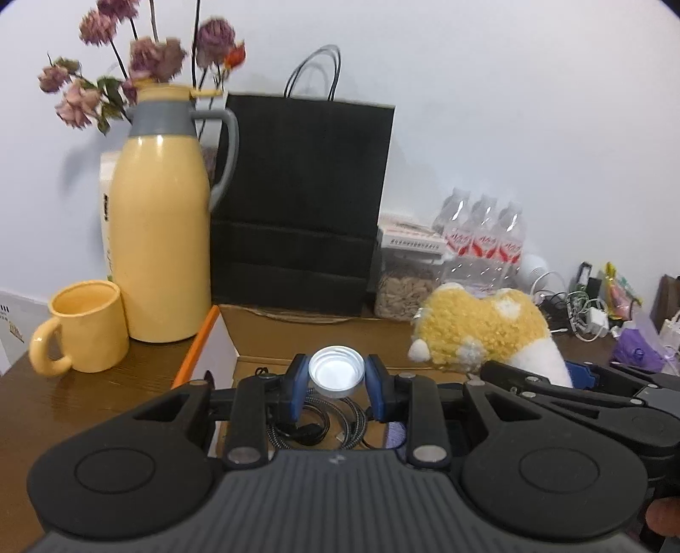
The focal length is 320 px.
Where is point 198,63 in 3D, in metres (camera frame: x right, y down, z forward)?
(-0.181, -0.286, 0.309)

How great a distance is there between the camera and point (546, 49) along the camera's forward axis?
43.1 cm

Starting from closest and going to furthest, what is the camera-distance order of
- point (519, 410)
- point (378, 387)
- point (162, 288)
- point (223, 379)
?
point (519, 410)
point (378, 387)
point (223, 379)
point (162, 288)

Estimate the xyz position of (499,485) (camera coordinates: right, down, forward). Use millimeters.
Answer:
(30, 38, 45)

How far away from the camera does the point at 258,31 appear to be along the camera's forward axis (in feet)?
1.399

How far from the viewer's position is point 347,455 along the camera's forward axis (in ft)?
0.197

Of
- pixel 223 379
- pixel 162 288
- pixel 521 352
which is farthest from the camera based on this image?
pixel 162 288

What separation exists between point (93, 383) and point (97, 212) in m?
0.459

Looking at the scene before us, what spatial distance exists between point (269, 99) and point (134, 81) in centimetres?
19.9

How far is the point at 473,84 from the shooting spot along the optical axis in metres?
0.476

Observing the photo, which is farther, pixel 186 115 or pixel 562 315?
pixel 562 315

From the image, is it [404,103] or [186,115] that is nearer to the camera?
[186,115]

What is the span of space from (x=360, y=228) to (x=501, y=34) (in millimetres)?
519

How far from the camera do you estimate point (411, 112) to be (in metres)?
0.500

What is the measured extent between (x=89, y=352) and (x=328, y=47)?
1.917 feet

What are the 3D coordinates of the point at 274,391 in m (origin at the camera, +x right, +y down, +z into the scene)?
(-0.022, 0.037, 0.103)

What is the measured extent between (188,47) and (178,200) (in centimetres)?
37.6

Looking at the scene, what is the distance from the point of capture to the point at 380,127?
1.325 feet

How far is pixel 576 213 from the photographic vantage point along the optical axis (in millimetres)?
574

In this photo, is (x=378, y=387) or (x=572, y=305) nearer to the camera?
(x=378, y=387)

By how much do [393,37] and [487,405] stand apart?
605 mm

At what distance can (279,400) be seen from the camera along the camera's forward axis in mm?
98

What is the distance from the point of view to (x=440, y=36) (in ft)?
1.436
